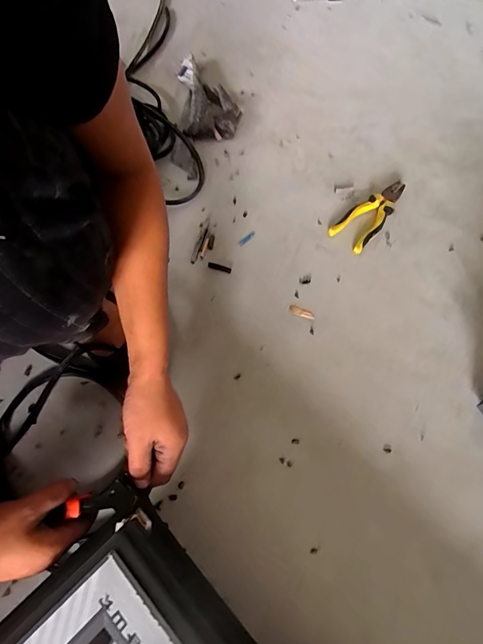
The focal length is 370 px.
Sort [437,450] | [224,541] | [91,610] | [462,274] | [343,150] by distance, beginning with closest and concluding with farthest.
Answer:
[91,610] → [224,541] → [437,450] → [462,274] → [343,150]

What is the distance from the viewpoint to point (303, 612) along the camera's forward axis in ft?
1.416

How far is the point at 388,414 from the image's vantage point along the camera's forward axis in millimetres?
538

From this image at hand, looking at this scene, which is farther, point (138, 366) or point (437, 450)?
point (437, 450)

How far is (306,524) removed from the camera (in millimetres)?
474

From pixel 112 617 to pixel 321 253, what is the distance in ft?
1.874

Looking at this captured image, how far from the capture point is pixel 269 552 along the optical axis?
0.459 meters

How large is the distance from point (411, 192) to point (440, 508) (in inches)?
22.12

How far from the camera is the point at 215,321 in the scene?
585mm

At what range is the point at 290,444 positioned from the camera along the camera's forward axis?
517mm

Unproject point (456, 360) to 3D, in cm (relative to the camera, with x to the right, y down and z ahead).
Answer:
(34.4, 6.1, 58.7)

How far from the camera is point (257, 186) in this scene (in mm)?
707

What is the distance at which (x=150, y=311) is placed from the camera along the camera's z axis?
0.369 meters

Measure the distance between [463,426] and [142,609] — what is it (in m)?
0.477

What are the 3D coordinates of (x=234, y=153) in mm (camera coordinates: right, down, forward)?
(-15, -340, 740)

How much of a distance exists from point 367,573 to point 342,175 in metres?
0.663

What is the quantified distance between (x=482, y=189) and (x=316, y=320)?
460mm

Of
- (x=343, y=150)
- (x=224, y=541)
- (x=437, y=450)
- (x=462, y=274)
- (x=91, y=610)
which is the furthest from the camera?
(x=343, y=150)

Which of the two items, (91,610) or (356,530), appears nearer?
(91,610)

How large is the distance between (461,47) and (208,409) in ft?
3.566

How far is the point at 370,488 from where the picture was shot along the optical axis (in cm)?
49.3

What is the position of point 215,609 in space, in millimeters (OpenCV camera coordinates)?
(-25, 277, 353)

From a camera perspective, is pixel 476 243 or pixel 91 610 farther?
pixel 476 243
